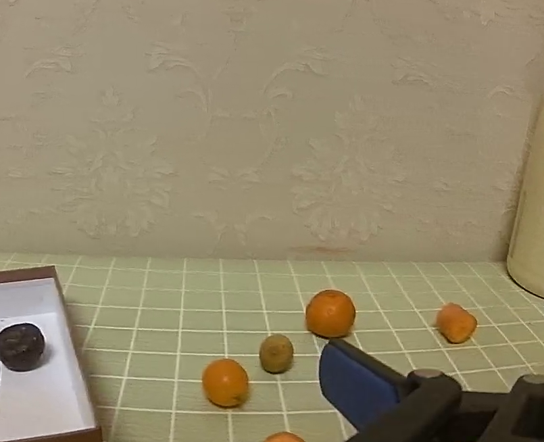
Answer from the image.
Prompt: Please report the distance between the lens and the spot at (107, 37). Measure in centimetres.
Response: 48.2

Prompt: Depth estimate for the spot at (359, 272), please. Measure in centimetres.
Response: 55.2

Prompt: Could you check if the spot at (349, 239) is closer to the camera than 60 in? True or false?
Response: true

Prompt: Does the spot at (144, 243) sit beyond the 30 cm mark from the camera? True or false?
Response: true

